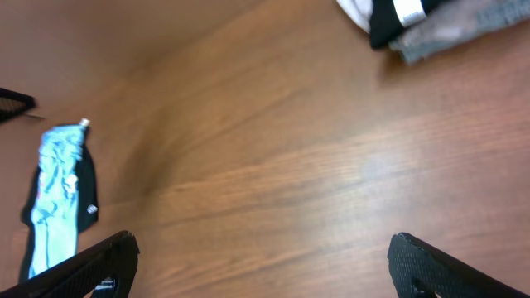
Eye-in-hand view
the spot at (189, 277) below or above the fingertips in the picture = Below
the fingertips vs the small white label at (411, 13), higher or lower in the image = Lower
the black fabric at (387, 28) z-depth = 34.1 cm
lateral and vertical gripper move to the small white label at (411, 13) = Right: 17.4 cm / up: 8.5 cm
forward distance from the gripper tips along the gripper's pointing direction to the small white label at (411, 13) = 28.2 cm
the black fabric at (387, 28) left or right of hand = Right
